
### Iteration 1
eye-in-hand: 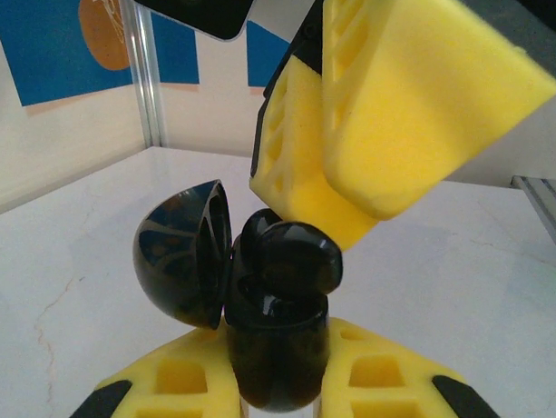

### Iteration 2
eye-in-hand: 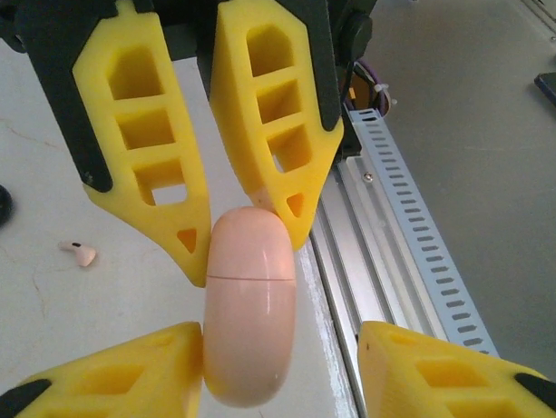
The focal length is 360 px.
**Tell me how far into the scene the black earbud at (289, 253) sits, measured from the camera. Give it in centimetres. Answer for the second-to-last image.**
6.5 centimeters.

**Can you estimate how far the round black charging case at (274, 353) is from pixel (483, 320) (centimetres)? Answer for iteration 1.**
31.6 centimeters.

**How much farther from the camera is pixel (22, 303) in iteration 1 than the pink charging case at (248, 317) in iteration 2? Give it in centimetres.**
25.8 centimeters.

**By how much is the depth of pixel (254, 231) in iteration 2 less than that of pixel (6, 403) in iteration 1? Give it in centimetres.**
16.2 centimeters.

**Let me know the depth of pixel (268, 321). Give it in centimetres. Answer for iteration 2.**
7.4 centimeters.

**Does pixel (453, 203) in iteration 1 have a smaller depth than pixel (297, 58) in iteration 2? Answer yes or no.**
No.

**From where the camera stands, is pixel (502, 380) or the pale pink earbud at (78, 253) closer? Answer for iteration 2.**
Pixel (502, 380).

